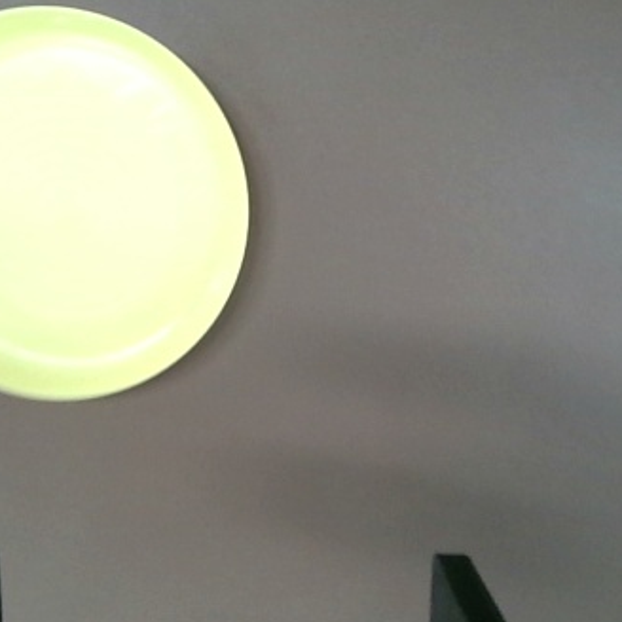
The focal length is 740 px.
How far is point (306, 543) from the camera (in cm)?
39.6
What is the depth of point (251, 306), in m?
0.374
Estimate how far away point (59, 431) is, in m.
0.385
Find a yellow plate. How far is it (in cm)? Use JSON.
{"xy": [50, 179], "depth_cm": 35.5}
